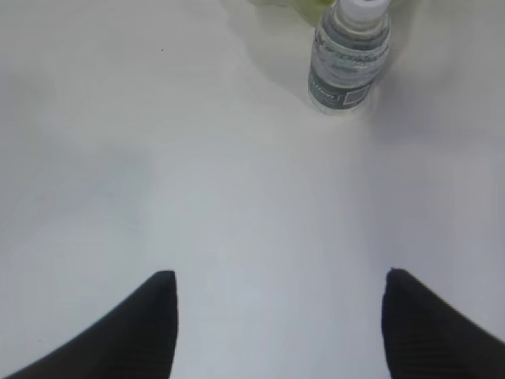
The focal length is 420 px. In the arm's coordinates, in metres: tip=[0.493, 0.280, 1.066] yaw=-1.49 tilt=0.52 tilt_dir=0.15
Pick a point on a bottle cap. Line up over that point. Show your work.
Bottle cap: at (359, 12)
Going straight down, the gripper lands at: (288, 268)
Error right in the image ≈ 0.045 m
Error up in the image ≈ 0.165 m
Image right, in the arm's axes = (cos(yaw), sin(yaw)) = (cos(-1.49), sin(-1.49)) = (0.081, -0.997)
Image up, in the arm's axes = (-sin(yaw), cos(yaw)) = (0.997, 0.081)
Move = error right * image right + error up * image up = 0.045 * (0.081, -0.997) + 0.165 * (0.997, 0.081) = (0.168, -0.031) m
Goal = tip + move = (0.493, 0.280) + (0.168, -0.031) = (0.661, 0.249) m
Distance to move = sqrt(0.168^2 + (-0.031)^2) = 0.171 m
Lined up already (within 0.02 m)? 0.171 >= 0.02, so no
